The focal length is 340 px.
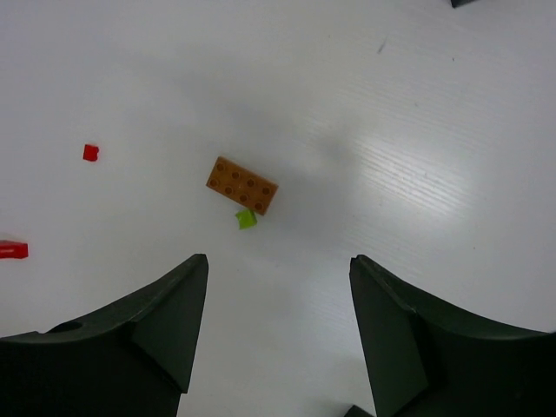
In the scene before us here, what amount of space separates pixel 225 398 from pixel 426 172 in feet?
1.051

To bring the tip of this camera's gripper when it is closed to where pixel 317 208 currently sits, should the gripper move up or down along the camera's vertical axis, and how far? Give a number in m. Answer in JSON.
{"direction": "up", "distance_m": 0.025}

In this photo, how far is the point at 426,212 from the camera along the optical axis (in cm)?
31.2

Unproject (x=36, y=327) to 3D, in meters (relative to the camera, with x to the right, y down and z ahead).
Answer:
(-0.294, 0.136, 0.399)

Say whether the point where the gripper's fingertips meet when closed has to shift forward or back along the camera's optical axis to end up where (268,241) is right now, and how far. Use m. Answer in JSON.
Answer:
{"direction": "forward", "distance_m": 0.190}

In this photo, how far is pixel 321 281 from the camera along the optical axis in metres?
0.339

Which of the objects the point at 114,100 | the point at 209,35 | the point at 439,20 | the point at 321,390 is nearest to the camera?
the point at 439,20

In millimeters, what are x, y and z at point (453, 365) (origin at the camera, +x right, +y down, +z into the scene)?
(31, 28, 62)

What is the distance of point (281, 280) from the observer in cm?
34.5

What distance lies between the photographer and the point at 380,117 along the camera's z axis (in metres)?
0.303

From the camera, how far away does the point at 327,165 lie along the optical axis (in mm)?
317

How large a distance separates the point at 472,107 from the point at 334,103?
117 mm

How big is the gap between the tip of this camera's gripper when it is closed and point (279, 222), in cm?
18.5

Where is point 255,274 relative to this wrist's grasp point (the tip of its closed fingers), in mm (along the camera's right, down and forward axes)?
(-26, 41, 199)

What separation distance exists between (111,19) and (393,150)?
29.2cm

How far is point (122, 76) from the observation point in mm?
330

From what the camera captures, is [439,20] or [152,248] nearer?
[439,20]

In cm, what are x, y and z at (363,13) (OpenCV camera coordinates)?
(6.8, -17.0, 28.9)

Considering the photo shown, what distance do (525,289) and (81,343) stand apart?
0.365 meters

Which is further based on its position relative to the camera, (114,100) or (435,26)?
(114,100)

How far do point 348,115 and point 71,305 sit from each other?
0.367 metres

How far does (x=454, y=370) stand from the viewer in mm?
62

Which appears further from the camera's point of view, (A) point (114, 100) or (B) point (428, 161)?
(A) point (114, 100)

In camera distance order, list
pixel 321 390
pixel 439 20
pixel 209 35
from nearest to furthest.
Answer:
pixel 439 20, pixel 209 35, pixel 321 390

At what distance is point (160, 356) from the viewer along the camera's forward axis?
0.091 metres

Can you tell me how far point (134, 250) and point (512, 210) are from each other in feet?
1.217

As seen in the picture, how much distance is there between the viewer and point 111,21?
0.322 meters
